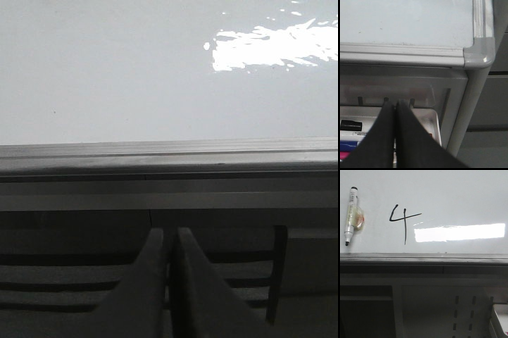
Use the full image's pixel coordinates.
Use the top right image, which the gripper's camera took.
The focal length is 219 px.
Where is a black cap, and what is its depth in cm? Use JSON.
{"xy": [351, 125], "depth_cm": 33.5}
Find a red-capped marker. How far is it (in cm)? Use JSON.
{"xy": [351, 136], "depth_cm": 32.3}
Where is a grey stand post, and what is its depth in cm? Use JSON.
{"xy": [474, 103], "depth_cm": 31.3}
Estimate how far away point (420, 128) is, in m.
0.085
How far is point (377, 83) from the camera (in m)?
0.297
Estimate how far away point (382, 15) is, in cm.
23.2
